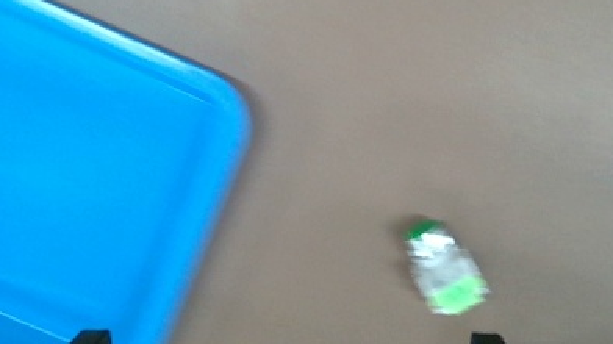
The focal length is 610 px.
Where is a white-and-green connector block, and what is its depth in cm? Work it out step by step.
Location: (446, 269)
Edge pixels: (416, 224), (467, 310)
Apparent span = √((467 − 416)² + (310 − 224)²) = 100 px
Real span ≈ 6.9 cm
Depth = focal length × real span ÷ apparent span = 610 × 6.9 ÷ 100 = 42.1 cm
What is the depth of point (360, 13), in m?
0.424
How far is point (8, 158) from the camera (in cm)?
44.3
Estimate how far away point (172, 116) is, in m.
0.435
